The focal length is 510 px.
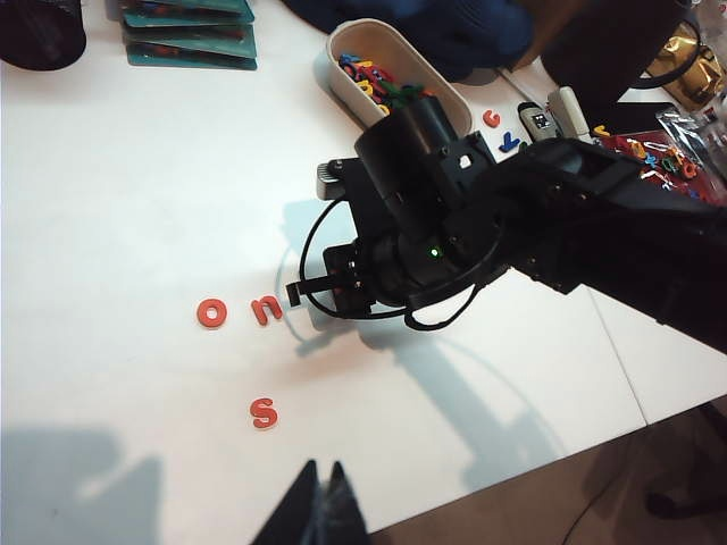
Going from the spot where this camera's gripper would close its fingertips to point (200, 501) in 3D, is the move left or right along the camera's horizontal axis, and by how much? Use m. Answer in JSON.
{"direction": "left", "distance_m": 0.119}

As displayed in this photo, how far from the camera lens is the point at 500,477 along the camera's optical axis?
48.3cm

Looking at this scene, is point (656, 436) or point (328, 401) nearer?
point (328, 401)

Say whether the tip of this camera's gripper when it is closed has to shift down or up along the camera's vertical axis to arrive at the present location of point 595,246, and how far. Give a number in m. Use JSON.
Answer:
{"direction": "up", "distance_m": 0.050}

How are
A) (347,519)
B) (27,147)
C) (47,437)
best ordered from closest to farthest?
1. (347,519)
2. (47,437)
3. (27,147)

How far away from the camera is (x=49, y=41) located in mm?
466

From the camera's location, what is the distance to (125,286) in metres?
0.428

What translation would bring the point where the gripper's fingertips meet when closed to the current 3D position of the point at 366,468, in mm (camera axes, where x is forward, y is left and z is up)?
(346, -3, -128)

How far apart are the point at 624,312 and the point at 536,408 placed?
0.196m

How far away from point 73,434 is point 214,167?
10.32 inches

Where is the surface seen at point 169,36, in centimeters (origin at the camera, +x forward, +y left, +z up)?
(52.4, 20.5, 24.0)

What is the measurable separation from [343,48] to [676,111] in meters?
0.599

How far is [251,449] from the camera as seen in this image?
1.357ft

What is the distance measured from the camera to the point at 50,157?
447 millimetres

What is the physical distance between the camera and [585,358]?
0.583 metres

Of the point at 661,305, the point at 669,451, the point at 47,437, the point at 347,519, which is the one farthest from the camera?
the point at 669,451

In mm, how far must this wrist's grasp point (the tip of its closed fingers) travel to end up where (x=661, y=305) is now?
186

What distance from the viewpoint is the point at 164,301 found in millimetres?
434

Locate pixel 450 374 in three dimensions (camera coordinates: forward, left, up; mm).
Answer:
(510, -76, -99)

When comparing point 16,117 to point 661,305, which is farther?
point 16,117

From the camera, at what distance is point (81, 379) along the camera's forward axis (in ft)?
1.276

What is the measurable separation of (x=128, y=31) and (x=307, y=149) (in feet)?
0.675

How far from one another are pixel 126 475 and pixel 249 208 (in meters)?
0.250

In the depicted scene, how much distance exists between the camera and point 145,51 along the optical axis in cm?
52.1

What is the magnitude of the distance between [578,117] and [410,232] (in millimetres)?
446

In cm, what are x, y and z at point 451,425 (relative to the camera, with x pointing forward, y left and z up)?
(48.7, -7.4, -14.3)

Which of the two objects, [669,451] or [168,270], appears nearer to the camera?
[168,270]
